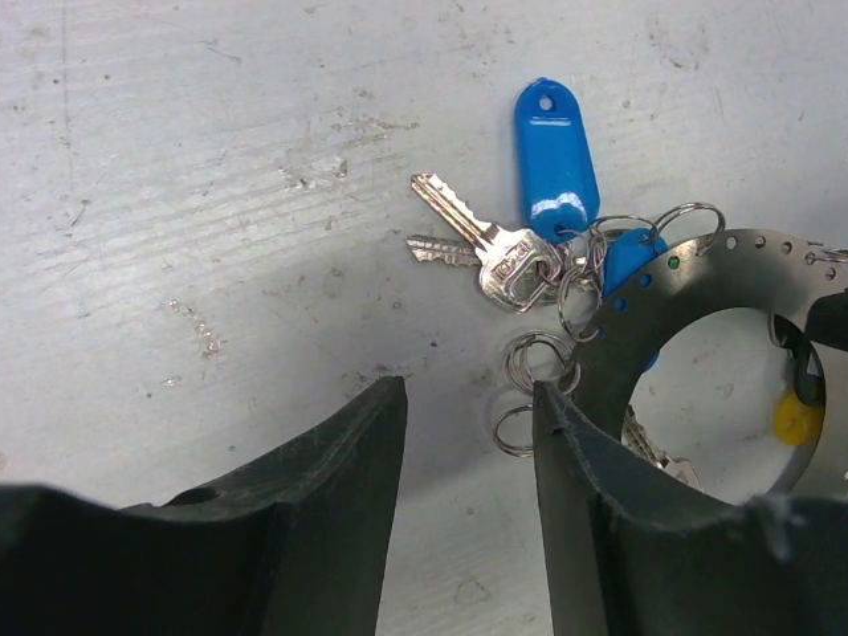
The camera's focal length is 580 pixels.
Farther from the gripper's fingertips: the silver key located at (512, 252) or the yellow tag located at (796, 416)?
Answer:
the yellow tag
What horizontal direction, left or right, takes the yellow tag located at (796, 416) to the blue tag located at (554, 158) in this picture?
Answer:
left
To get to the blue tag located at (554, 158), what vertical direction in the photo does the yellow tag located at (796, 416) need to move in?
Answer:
up
